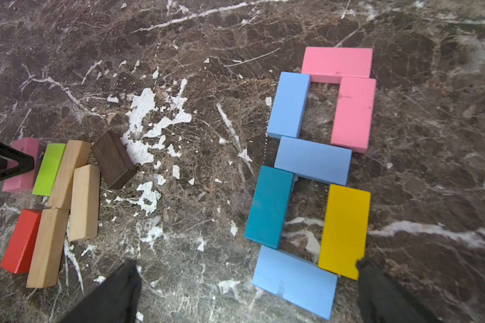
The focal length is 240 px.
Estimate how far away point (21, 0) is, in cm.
46.3
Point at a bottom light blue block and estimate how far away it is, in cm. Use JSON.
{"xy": [294, 287], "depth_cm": 18.0}
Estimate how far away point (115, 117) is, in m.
0.302
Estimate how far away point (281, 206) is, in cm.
19.9
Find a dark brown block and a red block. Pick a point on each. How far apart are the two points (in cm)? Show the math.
Dark brown block: at (113, 161), depth ≈ 26.4 cm
Red block: at (21, 241), depth ≈ 27.0 cm
Difference across the image ≈ 13.8 cm
Depth difference = 27.0 − 26.4 = 0.6 cm
Distance = √(difference across the image² + depth difference²) = √(13.8² + 0.6²) = 13.8 cm
